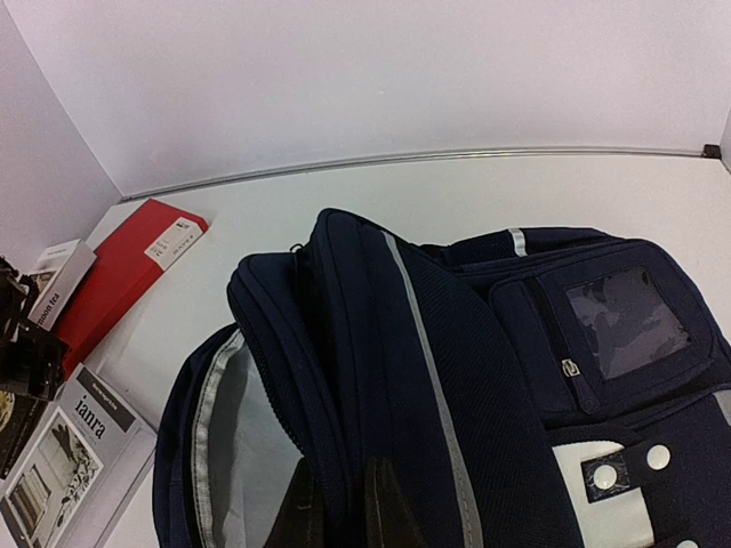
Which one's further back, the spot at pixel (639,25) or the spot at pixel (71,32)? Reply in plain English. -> From the camera's viewpoint, the farther of the spot at pixel (639,25) and the spot at pixel (71,32) is the spot at pixel (71,32).
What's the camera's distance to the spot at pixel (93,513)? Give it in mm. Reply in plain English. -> The picture puts the spot at pixel (93,513) at a depth of 259 mm.
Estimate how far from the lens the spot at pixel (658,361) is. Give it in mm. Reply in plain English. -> The camera sees the spot at pixel (658,361) at a depth of 226 mm.
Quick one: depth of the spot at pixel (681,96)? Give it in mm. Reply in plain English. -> Seen from the camera, the spot at pixel (681,96) lies at a depth of 387 mm.
